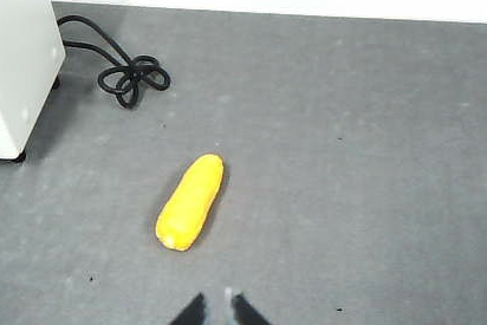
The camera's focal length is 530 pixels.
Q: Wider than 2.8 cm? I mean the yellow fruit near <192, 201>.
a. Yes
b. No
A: a. Yes
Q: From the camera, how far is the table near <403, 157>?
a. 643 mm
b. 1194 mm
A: a. 643 mm
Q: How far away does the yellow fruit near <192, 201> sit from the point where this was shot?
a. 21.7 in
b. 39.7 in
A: a. 21.7 in
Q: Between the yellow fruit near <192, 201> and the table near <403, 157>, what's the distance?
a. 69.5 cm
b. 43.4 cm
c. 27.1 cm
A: c. 27.1 cm
